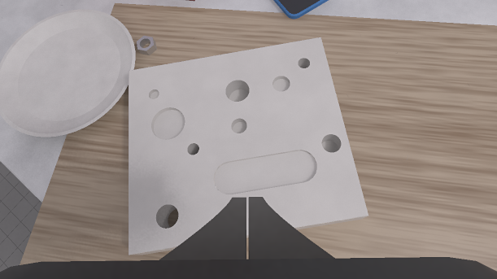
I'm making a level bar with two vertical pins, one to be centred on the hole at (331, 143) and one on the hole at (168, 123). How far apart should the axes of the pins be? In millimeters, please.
156
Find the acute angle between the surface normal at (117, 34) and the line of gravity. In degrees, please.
25
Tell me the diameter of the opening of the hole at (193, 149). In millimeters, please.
11
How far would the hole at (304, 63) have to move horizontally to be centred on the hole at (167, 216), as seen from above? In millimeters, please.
193
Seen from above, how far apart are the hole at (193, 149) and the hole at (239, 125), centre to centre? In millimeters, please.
48
